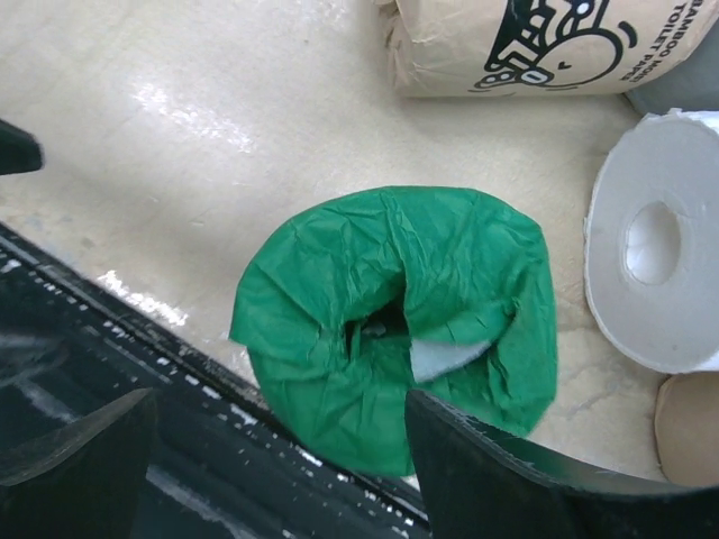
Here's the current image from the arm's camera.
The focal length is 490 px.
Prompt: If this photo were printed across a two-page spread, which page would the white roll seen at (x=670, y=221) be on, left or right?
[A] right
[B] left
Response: [A]

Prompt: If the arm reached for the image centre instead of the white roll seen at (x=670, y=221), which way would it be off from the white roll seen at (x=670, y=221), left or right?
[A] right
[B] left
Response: [B]

